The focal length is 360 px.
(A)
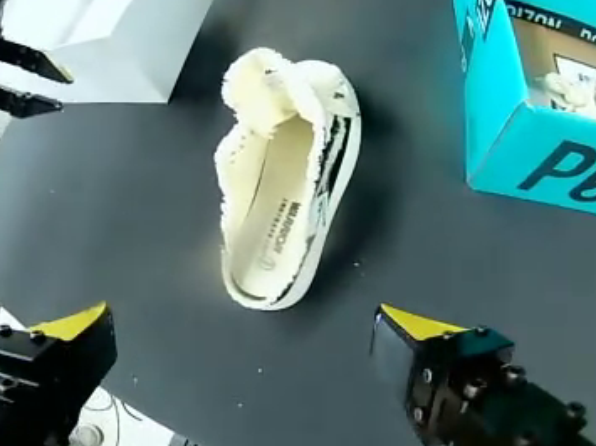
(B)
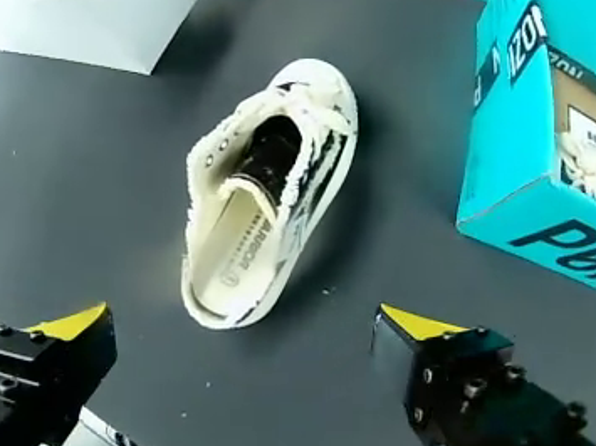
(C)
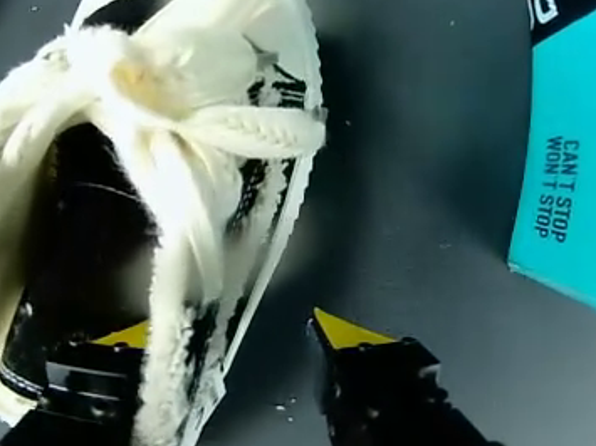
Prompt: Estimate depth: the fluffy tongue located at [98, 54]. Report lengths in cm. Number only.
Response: 5.7

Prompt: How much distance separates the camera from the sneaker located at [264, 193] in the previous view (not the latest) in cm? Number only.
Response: 25.0

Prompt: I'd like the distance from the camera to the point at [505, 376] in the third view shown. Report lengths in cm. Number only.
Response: 18.5

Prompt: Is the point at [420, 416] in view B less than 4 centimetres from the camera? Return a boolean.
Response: false

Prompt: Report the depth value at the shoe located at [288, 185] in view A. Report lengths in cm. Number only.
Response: 34.1

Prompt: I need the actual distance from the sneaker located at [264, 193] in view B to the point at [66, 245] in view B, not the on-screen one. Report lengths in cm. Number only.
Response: 24.7

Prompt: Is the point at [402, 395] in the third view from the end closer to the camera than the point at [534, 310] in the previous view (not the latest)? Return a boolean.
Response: true

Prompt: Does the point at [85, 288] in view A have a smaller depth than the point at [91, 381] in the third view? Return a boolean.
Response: false

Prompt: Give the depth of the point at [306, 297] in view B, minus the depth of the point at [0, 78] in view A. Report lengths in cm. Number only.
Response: -9.1

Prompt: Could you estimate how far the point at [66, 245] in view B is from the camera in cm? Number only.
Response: 32.9

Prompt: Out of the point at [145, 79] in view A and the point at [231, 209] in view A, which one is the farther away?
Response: point at [145, 79] in view A

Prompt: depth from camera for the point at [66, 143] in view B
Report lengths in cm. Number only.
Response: 35.6

